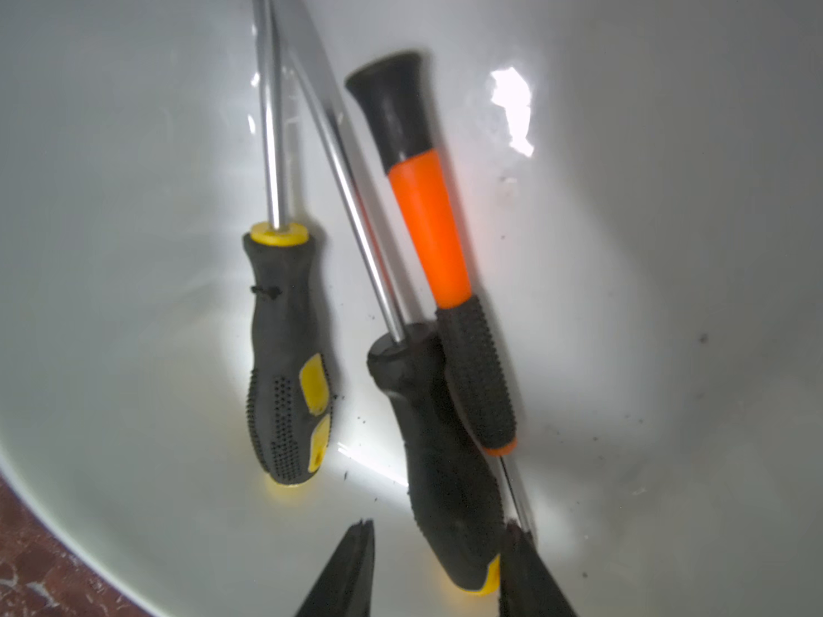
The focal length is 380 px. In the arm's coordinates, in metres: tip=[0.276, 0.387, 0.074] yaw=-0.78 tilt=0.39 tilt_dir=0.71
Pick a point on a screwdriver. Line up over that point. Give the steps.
Screwdriver: at (439, 452)
Where the gripper would land: (432, 502)
Gap right in the image ≈ 0.002 m
Gap up in the image ≈ 0.016 m
Image right, in the arm's axes = (cos(yaw), sin(yaw)) = (cos(-0.78), sin(-0.78)) = (0.711, -0.703)
Image up, in the arm's axes = (-sin(yaw), cos(yaw)) = (0.703, 0.711)
Move = gap right · image right + gap up · image up = 0.002 · (0.711, -0.703) + 0.016 · (0.703, 0.711) = (0.013, 0.010) m
Goal = tip + move = (0.276, 0.387) + (0.013, 0.010) = (0.289, 0.397) m
Distance to move = √(0.013² + 0.010²) = 0.016 m
Lined up already (within 0.02 m)? 0.016 < 0.02, so yes
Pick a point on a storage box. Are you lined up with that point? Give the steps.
Storage box: at (79, 173)
Where the gripper would land: (432, 502)
Gap right in the image ≈ -0.076 m
Gap up in the image ≈ 0.082 m
Image right, in the arm's axes = (cos(yaw), sin(yaw)) = (cos(-0.78), sin(-0.78)) = (0.711, -0.703)
Image up, in the arm's axes = (-sin(yaw), cos(yaw)) = (0.703, 0.711)
Move = gap right · image right + gap up · image up = -0.076 · (0.711, -0.703) + 0.082 · (0.703, 0.711) = (0.004, 0.112) m
Goal = tip + move = (0.276, 0.387) + (0.004, 0.112) = (0.280, 0.499) m
Distance to move = √(0.004² + 0.112²) = 0.112 m
Lined up (within 0.02 m)? 0.112 ≥ 0.02, so no
